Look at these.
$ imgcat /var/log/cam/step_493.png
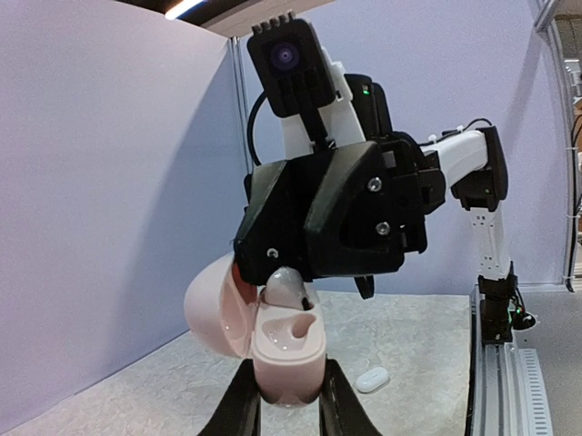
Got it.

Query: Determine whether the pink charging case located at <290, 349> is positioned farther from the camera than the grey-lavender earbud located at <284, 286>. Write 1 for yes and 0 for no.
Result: 0
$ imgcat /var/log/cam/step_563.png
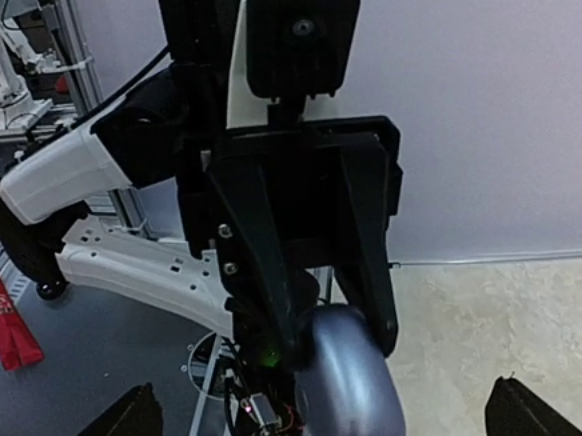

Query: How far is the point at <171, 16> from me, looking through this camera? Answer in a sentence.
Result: In camera coordinates, the point at <171, 16> has a depth of 23.1 cm.
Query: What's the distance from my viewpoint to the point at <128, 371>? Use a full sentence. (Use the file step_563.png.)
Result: The distance between the camera and the point at <128, 371> comes out to 50.9 cm.
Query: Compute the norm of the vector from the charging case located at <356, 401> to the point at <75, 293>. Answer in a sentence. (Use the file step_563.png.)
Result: Going straight from the charging case located at <356, 401> to the point at <75, 293> covers 59.5 cm.
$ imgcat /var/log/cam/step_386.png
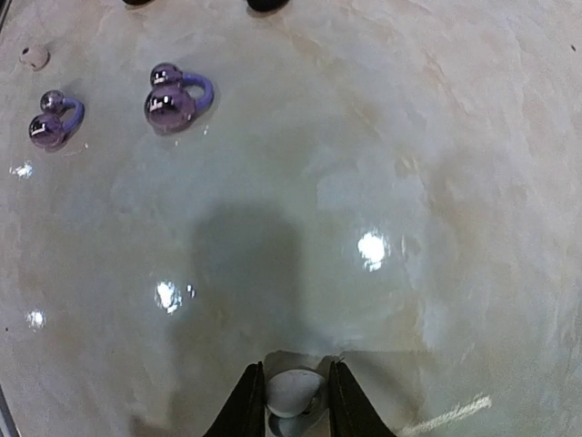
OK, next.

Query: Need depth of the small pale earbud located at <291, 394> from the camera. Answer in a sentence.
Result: The camera sees the small pale earbud located at <291, 394> at a depth of 8.7 cm.
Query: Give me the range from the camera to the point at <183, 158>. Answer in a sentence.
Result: The point at <183, 158> appears at a camera distance of 10.9 cm.
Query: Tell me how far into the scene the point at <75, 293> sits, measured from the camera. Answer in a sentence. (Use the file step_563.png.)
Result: The point at <75, 293> appears at a camera distance of 61.4 cm.
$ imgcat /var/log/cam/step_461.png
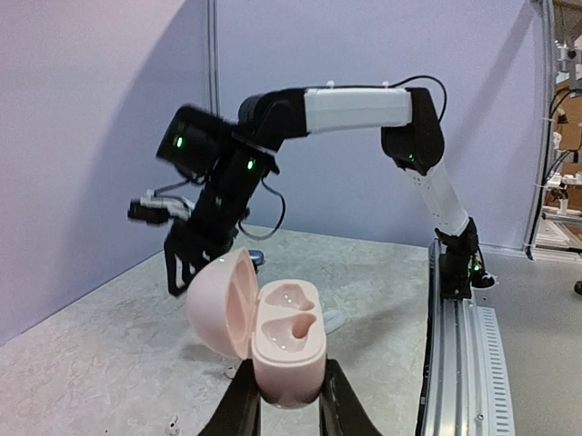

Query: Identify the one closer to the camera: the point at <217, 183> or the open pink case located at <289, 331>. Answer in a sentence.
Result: Weighing the point at <217, 183> against the open pink case located at <289, 331> for camera distance, the nearer is the open pink case located at <289, 331>.
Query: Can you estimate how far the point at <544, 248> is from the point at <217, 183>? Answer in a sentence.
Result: distance from the point at <217, 183> to the point at <544, 248> is roughly 95.5 cm
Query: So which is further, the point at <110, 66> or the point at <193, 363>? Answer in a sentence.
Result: Of the point at <110, 66> and the point at <193, 363>, the one sitting further away is the point at <110, 66>.
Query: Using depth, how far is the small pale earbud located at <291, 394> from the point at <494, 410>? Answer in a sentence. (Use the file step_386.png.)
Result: The small pale earbud located at <291, 394> and the point at <494, 410> are 8.4 cm apart.
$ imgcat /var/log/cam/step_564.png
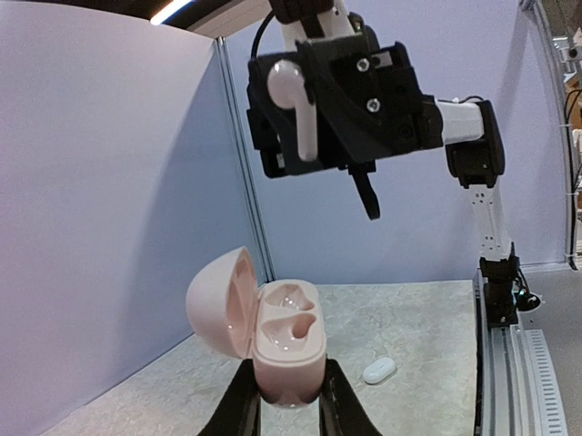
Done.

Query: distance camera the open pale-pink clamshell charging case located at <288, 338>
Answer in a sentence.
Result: The open pale-pink clamshell charging case located at <288, 338> is at a depth of 7.8 cm.
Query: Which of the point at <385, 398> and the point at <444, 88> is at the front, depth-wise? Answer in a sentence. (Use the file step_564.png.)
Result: Of the point at <385, 398> and the point at <444, 88>, the camera is closer to the point at <385, 398>.
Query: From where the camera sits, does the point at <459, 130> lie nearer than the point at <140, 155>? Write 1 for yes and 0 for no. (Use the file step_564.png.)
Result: 1
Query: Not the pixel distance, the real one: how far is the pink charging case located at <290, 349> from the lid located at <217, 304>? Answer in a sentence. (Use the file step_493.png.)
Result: The distance separating the pink charging case located at <290, 349> and the lid located at <217, 304> is roughly 2.2 cm.
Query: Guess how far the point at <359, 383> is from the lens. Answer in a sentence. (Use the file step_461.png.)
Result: Relative to the camera, the point at <359, 383> sits at a depth of 39.1 cm.
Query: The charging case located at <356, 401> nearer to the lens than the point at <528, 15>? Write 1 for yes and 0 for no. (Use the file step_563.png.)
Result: 1
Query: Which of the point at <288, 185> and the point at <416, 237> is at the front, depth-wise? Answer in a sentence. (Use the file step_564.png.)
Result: Of the point at <416, 237> and the point at <288, 185>, the one nearer the lens is the point at <416, 237>.
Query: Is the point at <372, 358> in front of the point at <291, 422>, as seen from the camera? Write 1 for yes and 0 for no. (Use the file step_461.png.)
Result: 0
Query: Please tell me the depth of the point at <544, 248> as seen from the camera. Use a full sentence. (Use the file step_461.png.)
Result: The distance between the camera and the point at <544, 248> comes out to 72.3 cm.
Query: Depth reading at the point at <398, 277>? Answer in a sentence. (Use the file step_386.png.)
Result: Along the camera's viewing axis, the point at <398, 277> is 9.9 cm out.
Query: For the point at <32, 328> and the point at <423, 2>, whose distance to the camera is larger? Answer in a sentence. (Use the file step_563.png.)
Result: Of the pair the point at <32, 328> and the point at <423, 2>, the one farther out is the point at <32, 328>.
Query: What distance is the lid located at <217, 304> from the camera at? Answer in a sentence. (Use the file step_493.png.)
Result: The distance between the lens and the lid located at <217, 304> is 7.7 cm.
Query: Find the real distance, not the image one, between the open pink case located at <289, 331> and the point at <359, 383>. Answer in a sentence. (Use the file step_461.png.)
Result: The Euclidean distance from the open pink case located at <289, 331> to the point at <359, 383> measures 38.6 cm.
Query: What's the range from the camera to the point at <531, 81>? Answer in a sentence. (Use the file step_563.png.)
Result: Relative to the camera, the point at <531, 81> sits at a depth of 45.5 cm.
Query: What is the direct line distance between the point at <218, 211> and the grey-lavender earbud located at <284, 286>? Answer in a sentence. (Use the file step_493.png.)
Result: Going straight from the point at <218, 211> to the grey-lavender earbud located at <284, 286> covers 90.0 cm.
